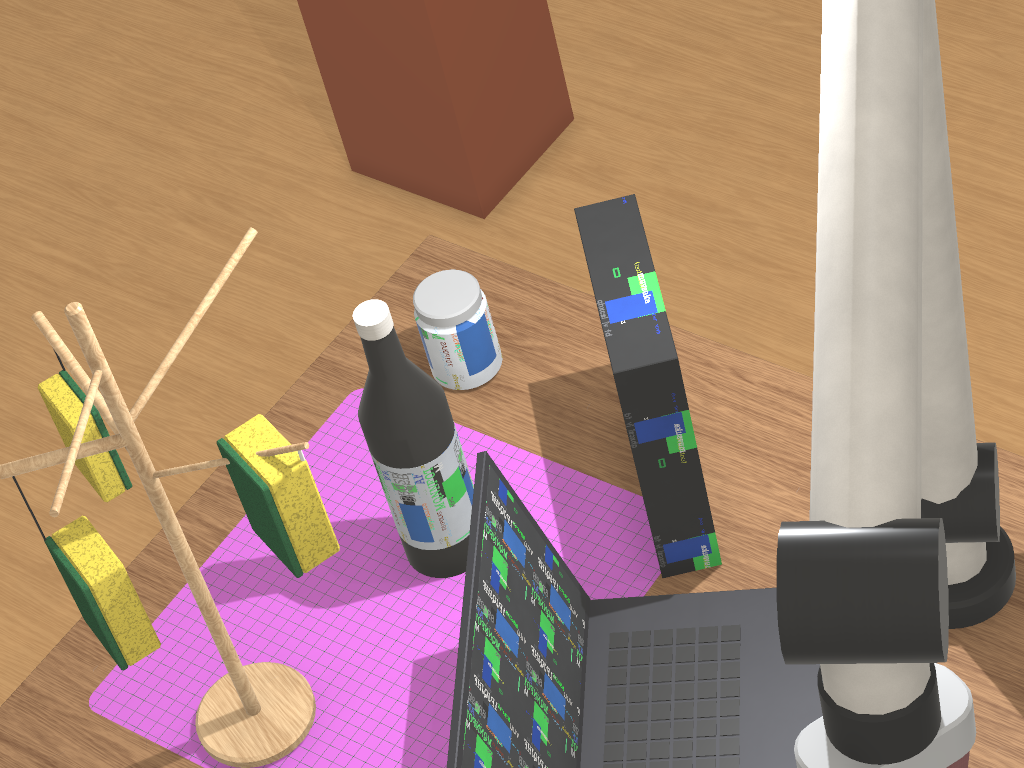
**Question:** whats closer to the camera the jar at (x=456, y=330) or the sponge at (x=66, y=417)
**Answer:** The sponge

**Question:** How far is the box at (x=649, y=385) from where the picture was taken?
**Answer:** 2.09 m

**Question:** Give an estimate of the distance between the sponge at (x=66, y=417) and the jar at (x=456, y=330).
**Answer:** 0.47 m

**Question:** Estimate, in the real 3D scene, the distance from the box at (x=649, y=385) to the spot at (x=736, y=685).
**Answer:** 0.27 m

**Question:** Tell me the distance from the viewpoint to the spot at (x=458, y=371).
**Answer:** 2.44 m

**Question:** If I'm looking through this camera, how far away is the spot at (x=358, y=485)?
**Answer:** 2.41 m

